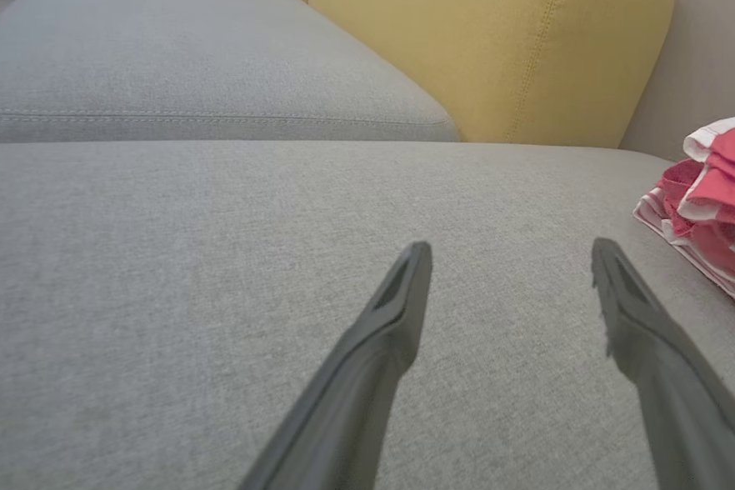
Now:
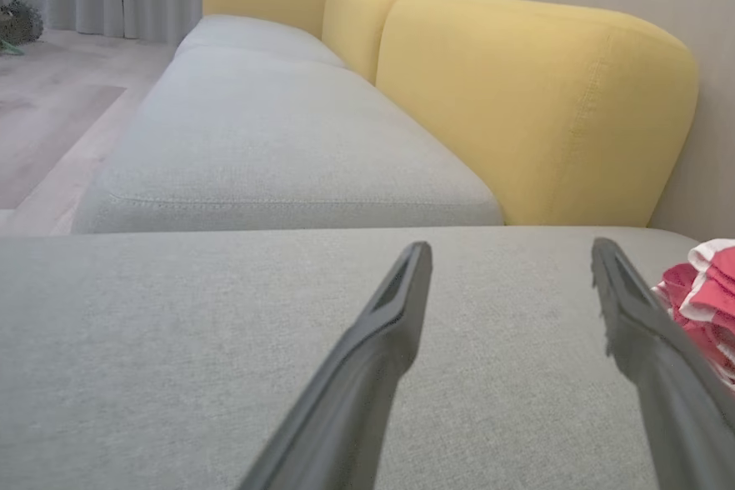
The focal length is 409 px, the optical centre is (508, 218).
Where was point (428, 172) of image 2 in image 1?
[370, 85]
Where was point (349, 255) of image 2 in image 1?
[257, 163]
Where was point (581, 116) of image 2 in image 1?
[547, 15]
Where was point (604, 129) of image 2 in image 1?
[574, 32]
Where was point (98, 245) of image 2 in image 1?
out of view
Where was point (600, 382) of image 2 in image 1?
[593, 303]
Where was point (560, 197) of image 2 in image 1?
[524, 114]
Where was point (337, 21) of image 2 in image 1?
out of view
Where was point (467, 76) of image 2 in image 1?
out of view
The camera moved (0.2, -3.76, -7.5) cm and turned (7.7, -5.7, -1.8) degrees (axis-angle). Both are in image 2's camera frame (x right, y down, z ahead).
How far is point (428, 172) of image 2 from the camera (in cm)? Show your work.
Same point in image 1: (370, 85)
Lens distortion: small
With the camera's turn undone = (370, 85) rotated by (-7.7, 5.7, 1.8) degrees = (421, 143)
Shift in y = 143 - 172 = -29 px
Pixels from centre = 143 - 218 = -75 px
Depth = (focal length * move down - pixels from centre * move ahead) / shift = (409 * (-3.76) - (-75) * (-7.5)) / (-29) = (-1537.84 - 562.5) / (-29) = -2100.34 / (-29) = 72.4 cm
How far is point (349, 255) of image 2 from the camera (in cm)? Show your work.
Same point in image 1: (257, 163)
Lens distortion: small
With the camera's turn undone = (257, 163) rotated by (-7.7, 5.7, 1.8) degrees = (313, 213)
Shift in y = 213 - 255 = -42 px
Pixels from centre = 213 - 218 = -5 px
Depth = (focal length * move down - pixels from centre * move ahead) / shift = (409 * (-3.76) - (-5) * (-7.5)) / (-42) = (-1537.84 - 37.5) / (-42) = -1575.34 / (-42) = 37.5 cm
